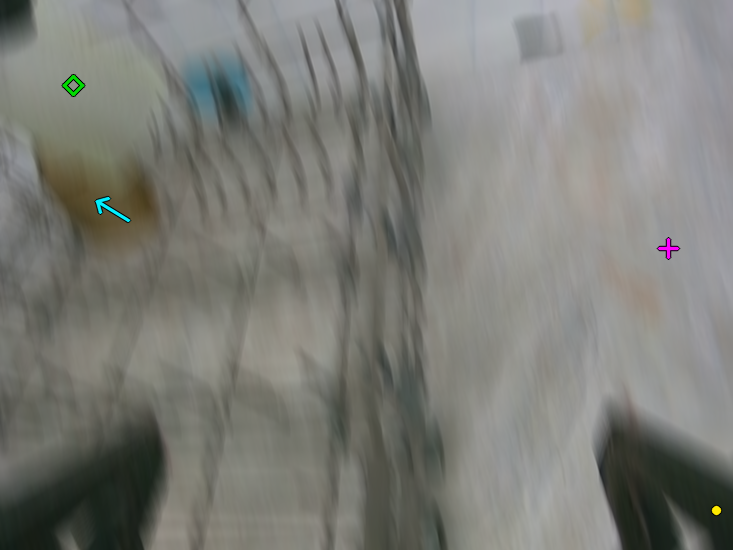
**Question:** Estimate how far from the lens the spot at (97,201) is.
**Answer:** 35.9 cm from the camera.

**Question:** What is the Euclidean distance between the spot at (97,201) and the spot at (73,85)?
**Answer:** Just about 14.5 cm.

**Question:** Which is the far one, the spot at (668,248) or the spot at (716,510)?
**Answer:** The spot at (668,248) is farther.

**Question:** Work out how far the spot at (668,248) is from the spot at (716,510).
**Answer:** Looks like 31.2 cm.

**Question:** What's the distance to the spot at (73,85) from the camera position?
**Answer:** Depth: 23.5 cm.

